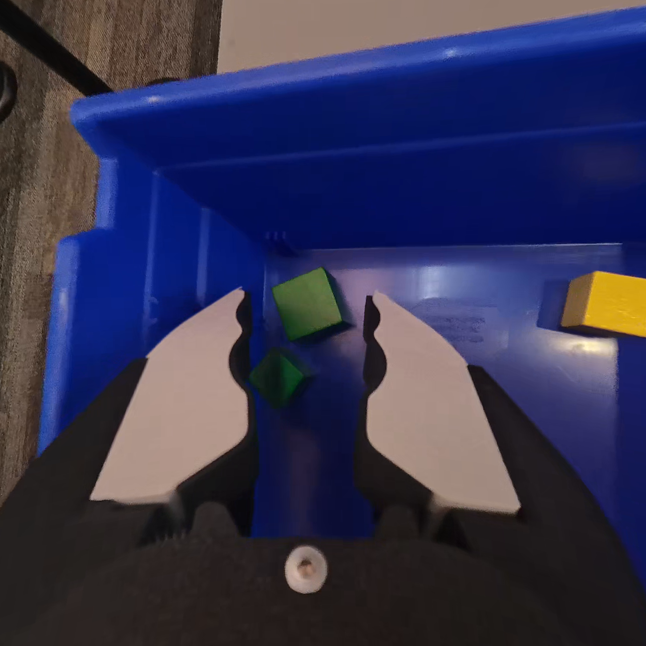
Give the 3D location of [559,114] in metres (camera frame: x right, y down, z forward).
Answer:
(0.053, -0.047, 0.083)

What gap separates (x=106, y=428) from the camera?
72 mm

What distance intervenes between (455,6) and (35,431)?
1.468 m

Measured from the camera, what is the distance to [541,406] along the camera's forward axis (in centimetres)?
15.3

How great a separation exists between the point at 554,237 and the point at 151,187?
15.3 centimetres

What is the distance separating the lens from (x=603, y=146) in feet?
0.305

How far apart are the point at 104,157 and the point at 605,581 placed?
0.448ft

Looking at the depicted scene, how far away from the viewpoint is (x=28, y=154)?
1.189 m

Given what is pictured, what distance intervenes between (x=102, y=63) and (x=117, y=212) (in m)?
1.478

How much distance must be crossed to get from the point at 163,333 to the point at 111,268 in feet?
0.088

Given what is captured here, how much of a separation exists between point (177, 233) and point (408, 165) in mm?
77

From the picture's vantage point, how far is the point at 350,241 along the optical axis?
0.543ft

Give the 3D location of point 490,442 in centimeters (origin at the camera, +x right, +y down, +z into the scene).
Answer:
(3.4, 2.4, 7.4)

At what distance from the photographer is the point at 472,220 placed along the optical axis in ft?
0.454

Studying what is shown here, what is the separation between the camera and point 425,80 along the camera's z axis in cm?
7.4

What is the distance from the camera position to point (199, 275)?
5.23 inches

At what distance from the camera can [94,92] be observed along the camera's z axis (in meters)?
0.767

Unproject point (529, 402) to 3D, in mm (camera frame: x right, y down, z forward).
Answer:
(86, 33, 154)
